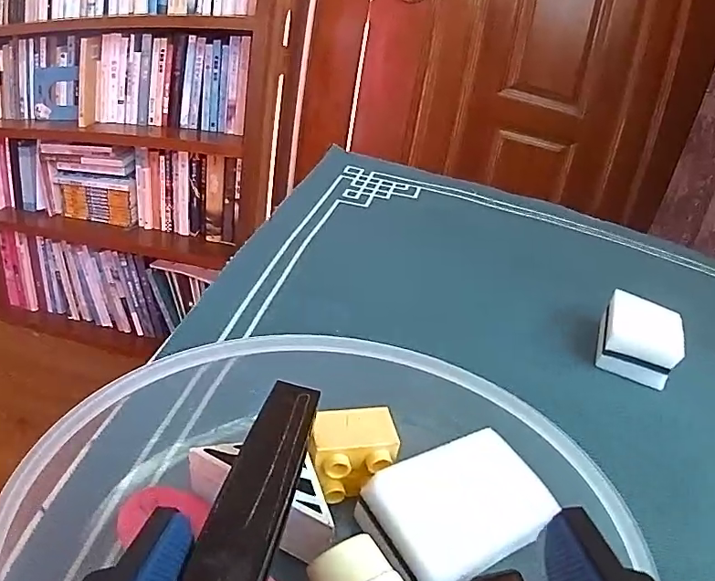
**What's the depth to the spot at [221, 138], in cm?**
109.8cm

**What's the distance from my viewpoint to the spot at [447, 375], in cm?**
23.2cm

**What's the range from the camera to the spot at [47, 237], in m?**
1.266m

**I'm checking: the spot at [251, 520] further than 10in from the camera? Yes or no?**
No

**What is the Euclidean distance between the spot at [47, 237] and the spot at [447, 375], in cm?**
133.2cm

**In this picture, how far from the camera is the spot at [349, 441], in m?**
0.195m

